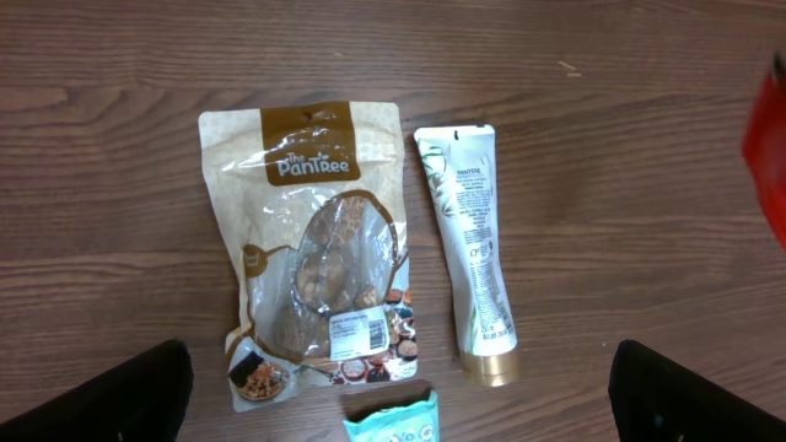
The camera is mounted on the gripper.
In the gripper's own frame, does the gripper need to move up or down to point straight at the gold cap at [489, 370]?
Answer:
down
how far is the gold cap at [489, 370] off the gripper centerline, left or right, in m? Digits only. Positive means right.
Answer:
0.074
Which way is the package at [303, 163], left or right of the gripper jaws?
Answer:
left
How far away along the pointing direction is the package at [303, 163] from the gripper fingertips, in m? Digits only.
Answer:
0.214
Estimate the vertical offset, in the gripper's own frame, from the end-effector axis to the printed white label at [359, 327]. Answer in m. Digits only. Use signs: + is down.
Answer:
0.141
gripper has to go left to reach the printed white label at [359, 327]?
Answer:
Yes.
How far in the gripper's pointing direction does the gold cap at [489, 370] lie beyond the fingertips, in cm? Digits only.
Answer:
15.8
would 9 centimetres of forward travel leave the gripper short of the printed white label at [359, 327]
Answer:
Yes.
